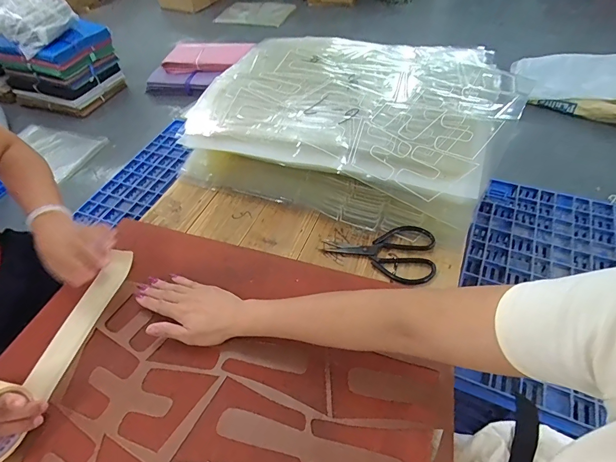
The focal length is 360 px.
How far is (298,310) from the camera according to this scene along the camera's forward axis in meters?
0.464

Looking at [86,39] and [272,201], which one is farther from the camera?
[86,39]

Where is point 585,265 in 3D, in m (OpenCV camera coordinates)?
(0.680, 0.084, 0.887)

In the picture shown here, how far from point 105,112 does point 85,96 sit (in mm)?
159

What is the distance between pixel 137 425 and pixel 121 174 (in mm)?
941

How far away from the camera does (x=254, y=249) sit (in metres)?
0.633

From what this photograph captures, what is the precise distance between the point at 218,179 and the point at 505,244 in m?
0.744

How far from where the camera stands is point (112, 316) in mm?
550

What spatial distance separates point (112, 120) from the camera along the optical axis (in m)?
2.224

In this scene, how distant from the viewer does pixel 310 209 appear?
682 millimetres

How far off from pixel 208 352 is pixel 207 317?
0.051 meters

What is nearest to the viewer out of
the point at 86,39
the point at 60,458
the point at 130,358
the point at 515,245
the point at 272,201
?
the point at 60,458

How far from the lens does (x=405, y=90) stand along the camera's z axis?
688 mm

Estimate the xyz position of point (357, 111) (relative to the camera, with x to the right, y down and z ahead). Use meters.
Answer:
(0.089, -0.214, 0.650)

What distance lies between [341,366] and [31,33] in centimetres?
221.1

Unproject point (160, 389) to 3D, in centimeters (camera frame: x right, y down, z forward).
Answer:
(-19.6, 21.0, 48.0)

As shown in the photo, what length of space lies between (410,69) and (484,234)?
1.623ft

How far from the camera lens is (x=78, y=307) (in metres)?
0.563

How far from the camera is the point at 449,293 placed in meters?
0.378

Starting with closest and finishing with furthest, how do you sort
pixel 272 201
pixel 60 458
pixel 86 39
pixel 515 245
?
pixel 60 458 < pixel 272 201 < pixel 515 245 < pixel 86 39

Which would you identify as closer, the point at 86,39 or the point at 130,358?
the point at 130,358

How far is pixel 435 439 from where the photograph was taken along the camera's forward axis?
16.74 inches

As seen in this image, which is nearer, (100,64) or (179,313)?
(179,313)
